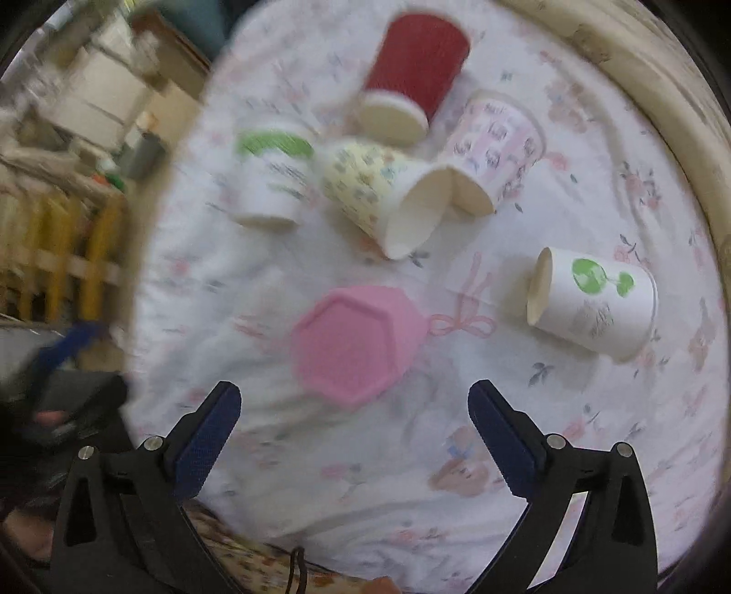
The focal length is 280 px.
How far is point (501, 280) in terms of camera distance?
7.24 inches

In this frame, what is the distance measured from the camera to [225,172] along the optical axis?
0.253m

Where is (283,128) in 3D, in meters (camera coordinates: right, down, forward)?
(-0.054, -0.135, 0.180)

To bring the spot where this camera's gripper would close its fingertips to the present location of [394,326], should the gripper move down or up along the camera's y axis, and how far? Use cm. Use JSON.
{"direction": "up", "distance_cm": 2.8}

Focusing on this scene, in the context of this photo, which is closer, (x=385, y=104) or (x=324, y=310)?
(x=324, y=310)

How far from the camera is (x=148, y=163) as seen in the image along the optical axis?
41.50 inches

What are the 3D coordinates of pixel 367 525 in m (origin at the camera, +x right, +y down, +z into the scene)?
(0.011, 0.183, 0.180)

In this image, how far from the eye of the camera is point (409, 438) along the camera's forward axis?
0.191 metres

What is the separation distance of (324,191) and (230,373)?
0.175 meters

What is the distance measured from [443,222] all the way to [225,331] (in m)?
0.208

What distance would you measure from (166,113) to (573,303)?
2.124 m

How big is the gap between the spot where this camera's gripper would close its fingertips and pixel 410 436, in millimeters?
97

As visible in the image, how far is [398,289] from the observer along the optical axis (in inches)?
8.10

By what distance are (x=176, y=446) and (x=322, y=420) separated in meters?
0.157

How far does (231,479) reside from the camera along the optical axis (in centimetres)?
21.5

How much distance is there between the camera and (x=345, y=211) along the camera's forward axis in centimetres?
18.5

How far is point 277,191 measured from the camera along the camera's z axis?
190mm

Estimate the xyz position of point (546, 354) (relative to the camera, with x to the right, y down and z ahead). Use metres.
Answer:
(0.141, 0.037, 0.169)

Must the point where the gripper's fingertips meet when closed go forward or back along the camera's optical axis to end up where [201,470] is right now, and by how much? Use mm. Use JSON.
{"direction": "back", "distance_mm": 58}

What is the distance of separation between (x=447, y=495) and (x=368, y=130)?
301mm

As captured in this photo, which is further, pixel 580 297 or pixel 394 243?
pixel 394 243

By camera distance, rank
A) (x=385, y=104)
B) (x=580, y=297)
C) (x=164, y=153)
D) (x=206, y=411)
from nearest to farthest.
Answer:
(x=206, y=411)
(x=580, y=297)
(x=385, y=104)
(x=164, y=153)

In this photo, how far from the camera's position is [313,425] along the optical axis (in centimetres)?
21.1

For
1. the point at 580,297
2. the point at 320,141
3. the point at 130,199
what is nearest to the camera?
the point at 580,297

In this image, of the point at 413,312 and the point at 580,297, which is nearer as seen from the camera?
the point at 580,297

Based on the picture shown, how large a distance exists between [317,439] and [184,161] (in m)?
0.342

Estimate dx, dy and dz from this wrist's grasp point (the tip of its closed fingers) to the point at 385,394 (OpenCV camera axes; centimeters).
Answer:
(2.2, 3.1, 7.3)
